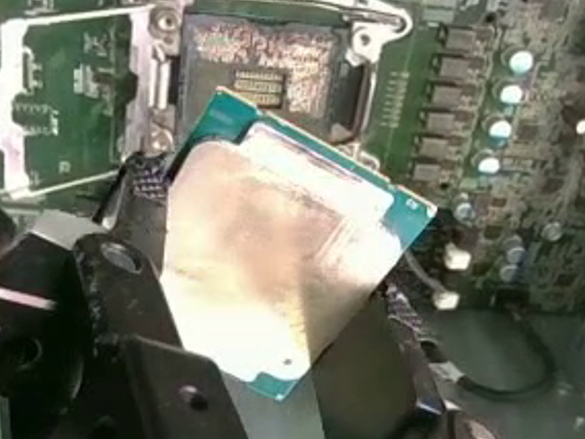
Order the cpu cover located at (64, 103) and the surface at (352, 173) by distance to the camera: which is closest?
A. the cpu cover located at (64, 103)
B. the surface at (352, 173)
B.
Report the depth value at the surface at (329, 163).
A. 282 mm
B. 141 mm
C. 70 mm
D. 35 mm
B.
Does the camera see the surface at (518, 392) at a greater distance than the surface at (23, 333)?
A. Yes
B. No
A.
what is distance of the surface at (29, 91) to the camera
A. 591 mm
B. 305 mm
B.
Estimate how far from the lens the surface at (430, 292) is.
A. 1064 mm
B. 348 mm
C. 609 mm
B.
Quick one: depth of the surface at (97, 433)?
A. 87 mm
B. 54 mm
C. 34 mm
A.
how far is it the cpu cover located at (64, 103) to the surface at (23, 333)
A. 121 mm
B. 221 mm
B.
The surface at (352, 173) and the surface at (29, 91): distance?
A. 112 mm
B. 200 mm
B.
